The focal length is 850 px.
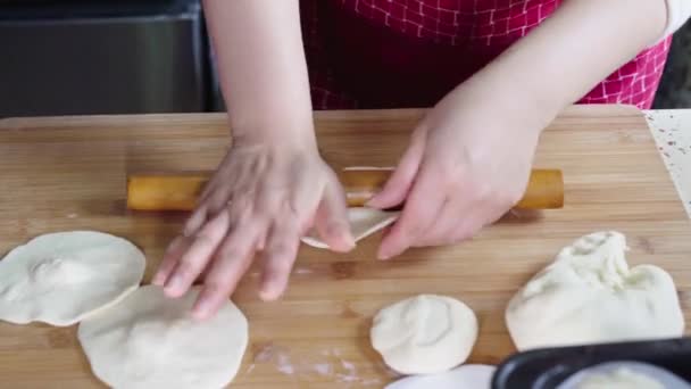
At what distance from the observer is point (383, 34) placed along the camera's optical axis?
3.69 ft

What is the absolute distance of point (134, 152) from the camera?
41.3 inches

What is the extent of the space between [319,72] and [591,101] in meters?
0.39

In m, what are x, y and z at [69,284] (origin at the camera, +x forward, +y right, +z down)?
(0.87, -0.28, 0.09)

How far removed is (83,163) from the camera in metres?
1.03

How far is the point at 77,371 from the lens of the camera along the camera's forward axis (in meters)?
0.79

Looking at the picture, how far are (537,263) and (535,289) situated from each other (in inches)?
3.0

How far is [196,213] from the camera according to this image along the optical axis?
0.87 m

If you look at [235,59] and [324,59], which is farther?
[324,59]

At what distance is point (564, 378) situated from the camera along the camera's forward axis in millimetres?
524

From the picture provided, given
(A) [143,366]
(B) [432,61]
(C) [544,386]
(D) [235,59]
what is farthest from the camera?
(B) [432,61]

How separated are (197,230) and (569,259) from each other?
382 millimetres

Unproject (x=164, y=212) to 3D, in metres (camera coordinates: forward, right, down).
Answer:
(0.97, -0.21, 0.02)

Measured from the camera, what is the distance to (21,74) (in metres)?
1.57

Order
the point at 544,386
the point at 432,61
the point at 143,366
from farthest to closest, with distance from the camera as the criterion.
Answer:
1. the point at 432,61
2. the point at 143,366
3. the point at 544,386

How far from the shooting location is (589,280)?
84 cm

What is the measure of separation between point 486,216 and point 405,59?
0.32m

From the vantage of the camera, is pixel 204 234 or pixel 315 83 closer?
pixel 204 234

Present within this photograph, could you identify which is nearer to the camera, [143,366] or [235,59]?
[143,366]

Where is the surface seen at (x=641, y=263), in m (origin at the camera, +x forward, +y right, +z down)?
(0.90, 0.31, 0.07)

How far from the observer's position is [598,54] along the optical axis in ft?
3.00

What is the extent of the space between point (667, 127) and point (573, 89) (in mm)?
265

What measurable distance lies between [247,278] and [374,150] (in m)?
0.25
